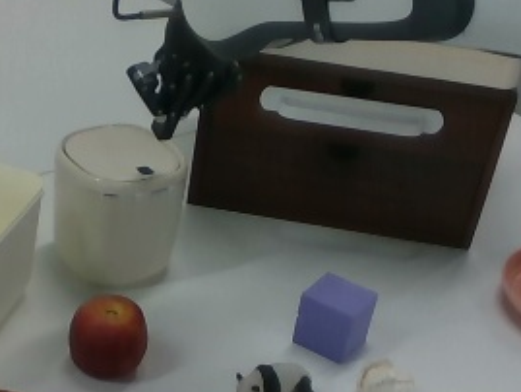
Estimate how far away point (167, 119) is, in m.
1.19
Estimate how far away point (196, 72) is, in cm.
114.0
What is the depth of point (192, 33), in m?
1.08
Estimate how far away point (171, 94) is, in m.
1.16
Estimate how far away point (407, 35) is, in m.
0.80
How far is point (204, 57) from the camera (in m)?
1.09
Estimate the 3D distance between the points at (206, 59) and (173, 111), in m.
0.10
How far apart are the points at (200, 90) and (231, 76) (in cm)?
3.9
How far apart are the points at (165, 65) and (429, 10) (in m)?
0.37
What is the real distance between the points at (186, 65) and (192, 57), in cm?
3.2
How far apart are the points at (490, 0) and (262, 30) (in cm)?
17.9
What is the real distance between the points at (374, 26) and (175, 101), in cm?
36.7
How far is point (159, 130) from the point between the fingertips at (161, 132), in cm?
1.5
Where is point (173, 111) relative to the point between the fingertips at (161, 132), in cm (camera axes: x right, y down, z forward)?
1.0, -1.7, -4.4
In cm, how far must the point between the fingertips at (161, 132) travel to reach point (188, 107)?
5.1
